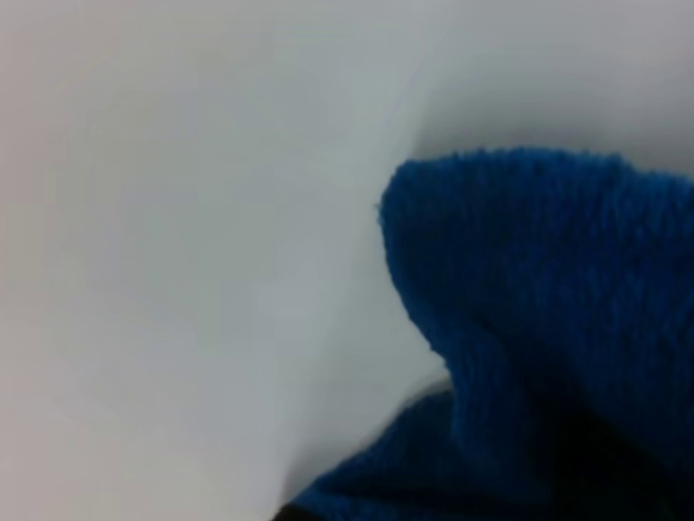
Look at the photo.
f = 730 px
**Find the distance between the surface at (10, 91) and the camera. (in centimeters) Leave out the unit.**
14.1

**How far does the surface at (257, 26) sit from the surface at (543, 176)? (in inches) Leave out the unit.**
2.3

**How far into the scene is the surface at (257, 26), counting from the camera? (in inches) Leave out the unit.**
5.2

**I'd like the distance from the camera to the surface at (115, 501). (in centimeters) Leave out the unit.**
14.2

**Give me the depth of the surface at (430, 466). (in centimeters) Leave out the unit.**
12.8

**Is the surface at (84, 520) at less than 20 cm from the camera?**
Yes.

